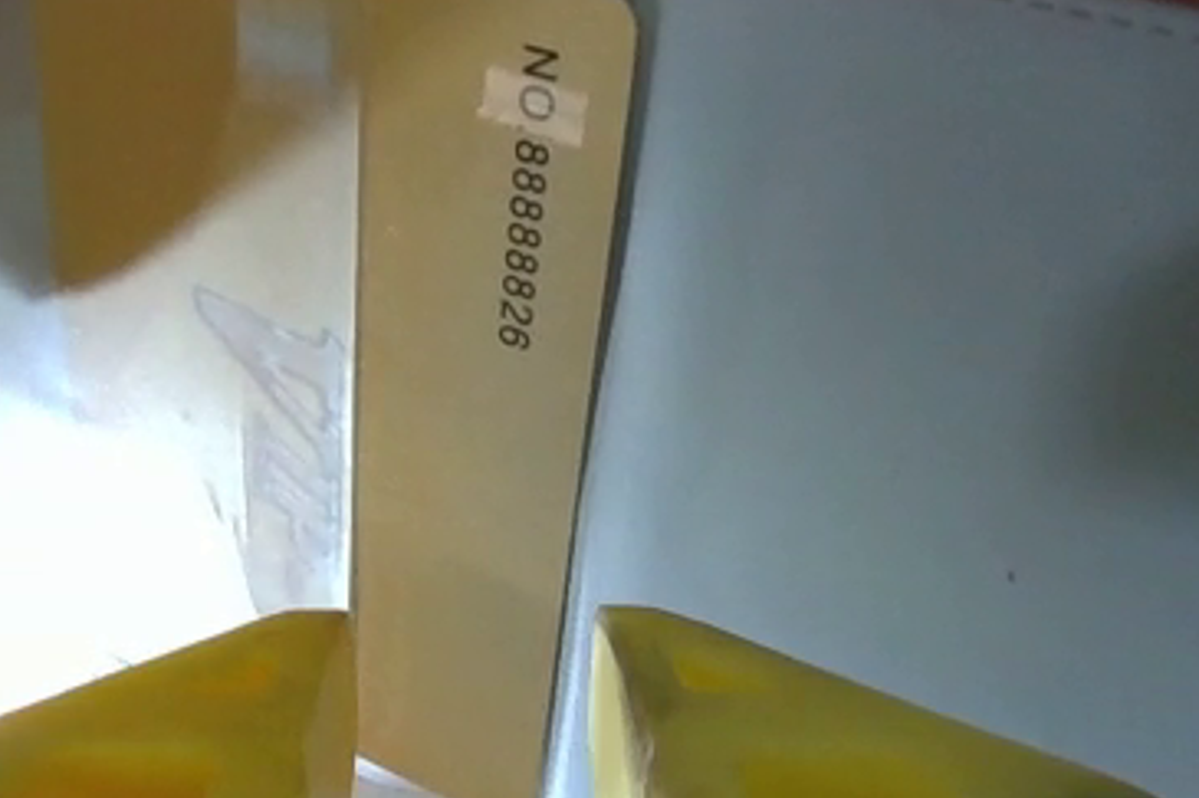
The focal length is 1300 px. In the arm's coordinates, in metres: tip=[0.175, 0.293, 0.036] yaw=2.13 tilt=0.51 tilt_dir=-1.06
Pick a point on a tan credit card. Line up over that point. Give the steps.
Tan credit card: at (225, 47)
Going straight down, the gripper lands at: (579, 535)
Offset right in the image ≈ -0.033 m
Offset up in the image ≈ 0.038 m
Image right, in the arm's axes = (cos(yaw), sin(yaw)) = (cos(2.13), sin(2.13)) = (-0.531, 0.848)
Image up, in the arm's axes = (-sin(yaw), cos(yaw)) = (-0.848, -0.531)
Move = offset right * image right + offset up * image up = -0.033 * (-0.531, 0.848) + 0.038 * (-0.848, -0.531) = (-0.015, -0.048) m
Target = tip + move = (0.175, 0.293) + (-0.015, -0.048) = (0.160, 0.245) m
Length of the move = sqrt((-0.015)^2 + (-0.048)^2) = 0.050 m
Lined up already (within 0.02 m)? 0.050 >= 0.02, so no
